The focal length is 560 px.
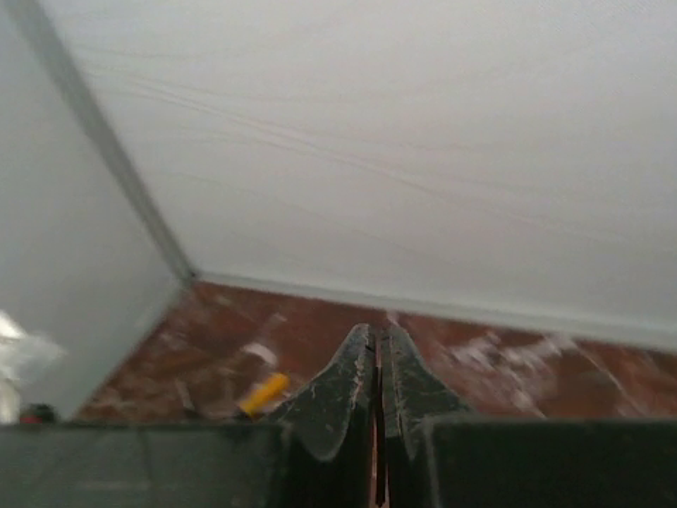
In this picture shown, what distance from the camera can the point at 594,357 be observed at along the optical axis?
65.2cm

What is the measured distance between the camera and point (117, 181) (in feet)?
3.084

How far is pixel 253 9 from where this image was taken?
0.618 m

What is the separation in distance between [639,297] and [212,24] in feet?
1.968

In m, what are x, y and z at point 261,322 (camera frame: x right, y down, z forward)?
(-0.120, 0.108, 0.886)

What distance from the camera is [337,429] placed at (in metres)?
0.077

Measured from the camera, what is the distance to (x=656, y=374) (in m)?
0.609

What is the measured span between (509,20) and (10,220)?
703mm

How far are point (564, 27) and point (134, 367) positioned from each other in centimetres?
76.4

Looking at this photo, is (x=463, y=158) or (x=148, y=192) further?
(x=148, y=192)

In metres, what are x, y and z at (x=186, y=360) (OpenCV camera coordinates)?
(-0.232, 0.164, 0.869)

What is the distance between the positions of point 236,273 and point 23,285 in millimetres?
327

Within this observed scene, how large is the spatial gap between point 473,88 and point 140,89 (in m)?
0.477

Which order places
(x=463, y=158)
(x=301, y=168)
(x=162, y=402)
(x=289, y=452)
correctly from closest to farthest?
(x=289, y=452) → (x=463, y=158) → (x=301, y=168) → (x=162, y=402)

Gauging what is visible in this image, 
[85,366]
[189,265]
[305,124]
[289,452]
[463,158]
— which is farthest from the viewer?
[189,265]

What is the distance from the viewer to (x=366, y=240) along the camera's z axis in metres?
0.794

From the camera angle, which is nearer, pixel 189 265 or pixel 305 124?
pixel 305 124

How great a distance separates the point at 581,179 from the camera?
57.0 cm

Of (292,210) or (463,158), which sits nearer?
(463,158)

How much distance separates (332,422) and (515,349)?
0.667 metres

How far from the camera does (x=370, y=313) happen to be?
0.828m

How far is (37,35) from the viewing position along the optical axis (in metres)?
0.795

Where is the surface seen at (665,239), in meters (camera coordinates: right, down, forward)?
(0.354, -0.017, 0.571)
